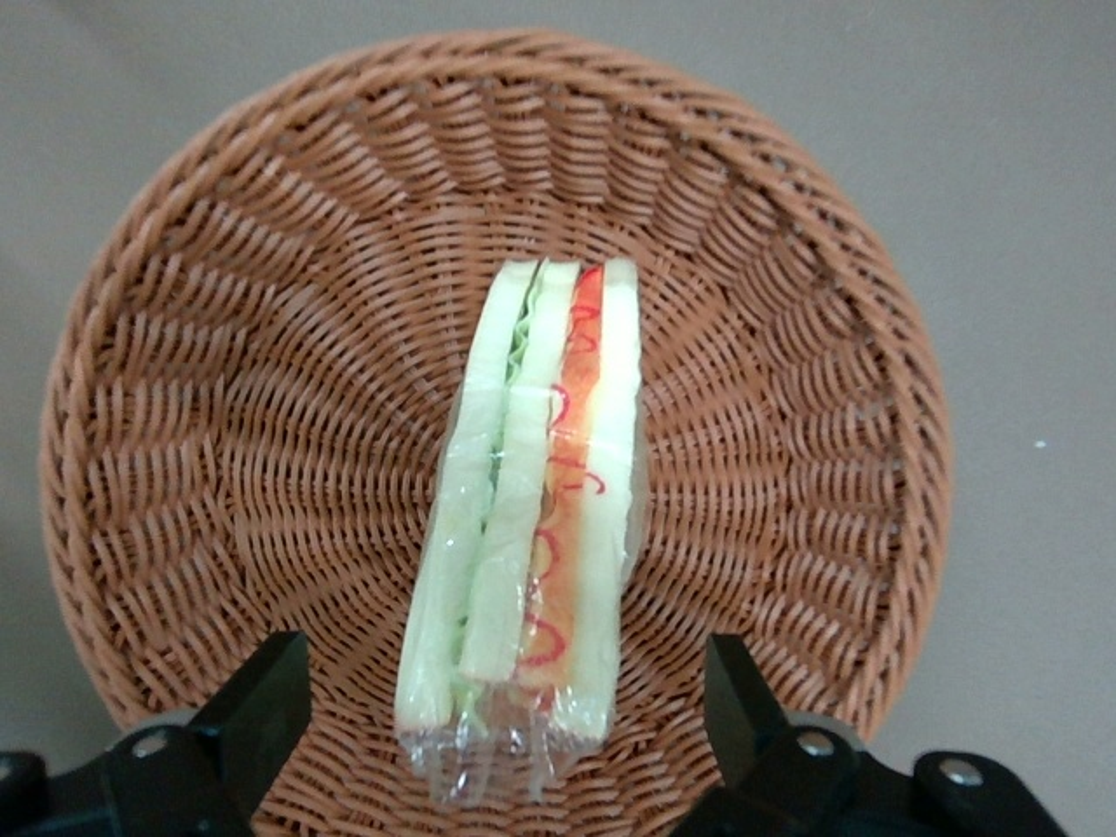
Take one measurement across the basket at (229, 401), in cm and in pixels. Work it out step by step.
Actual span ≈ 28.8 cm
Opposite edges: (42, 434), (947, 434)
Apparent span = 947 - 42 = 905 px
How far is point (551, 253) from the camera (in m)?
0.245
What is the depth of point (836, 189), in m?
0.201
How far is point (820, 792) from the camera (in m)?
0.093
